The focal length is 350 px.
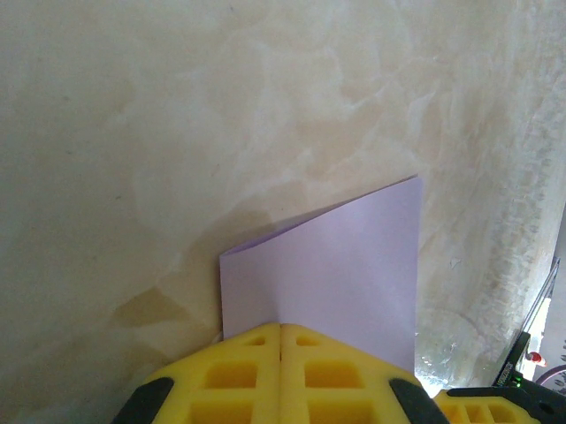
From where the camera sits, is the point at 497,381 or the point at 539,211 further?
the point at 497,381

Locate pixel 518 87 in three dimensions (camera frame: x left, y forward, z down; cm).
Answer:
(-14.8, 21.1, -7.9)

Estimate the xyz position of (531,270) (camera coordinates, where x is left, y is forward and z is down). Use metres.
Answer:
(-0.296, 0.400, 0.065)

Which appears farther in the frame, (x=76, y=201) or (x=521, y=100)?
(x=521, y=100)

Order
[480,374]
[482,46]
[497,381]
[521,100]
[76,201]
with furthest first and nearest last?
[497,381]
[480,374]
[521,100]
[482,46]
[76,201]

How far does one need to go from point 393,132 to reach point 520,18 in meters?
0.139

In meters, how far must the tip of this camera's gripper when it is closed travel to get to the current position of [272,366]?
0.025

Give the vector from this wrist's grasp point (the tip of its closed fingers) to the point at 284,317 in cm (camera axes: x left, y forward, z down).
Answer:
(-0.1, 0.1, -0.6)

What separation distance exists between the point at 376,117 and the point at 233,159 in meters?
0.056

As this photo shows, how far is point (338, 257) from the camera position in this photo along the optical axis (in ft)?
0.353

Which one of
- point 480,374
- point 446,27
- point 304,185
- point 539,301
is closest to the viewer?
point 304,185

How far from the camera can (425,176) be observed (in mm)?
142

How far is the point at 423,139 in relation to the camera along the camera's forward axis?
133 millimetres

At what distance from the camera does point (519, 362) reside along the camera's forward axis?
441 millimetres

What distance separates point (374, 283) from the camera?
0.421 feet

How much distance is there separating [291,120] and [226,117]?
19mm

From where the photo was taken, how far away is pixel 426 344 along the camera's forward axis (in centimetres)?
18.8

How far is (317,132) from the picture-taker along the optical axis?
90 mm

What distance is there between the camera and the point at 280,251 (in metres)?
0.088

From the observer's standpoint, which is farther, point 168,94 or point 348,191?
point 348,191

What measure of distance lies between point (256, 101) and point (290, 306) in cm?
5.5

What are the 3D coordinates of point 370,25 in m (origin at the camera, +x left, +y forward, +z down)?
(-0.026, 0.096, -0.053)

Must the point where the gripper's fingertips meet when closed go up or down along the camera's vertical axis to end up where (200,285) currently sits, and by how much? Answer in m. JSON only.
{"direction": "up", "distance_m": 0.019}

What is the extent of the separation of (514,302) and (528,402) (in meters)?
0.228

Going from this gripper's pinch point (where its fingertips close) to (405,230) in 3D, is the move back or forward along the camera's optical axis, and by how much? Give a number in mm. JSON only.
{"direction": "forward", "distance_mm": 44}

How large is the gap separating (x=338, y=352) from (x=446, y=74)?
0.118m

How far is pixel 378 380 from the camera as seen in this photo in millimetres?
64
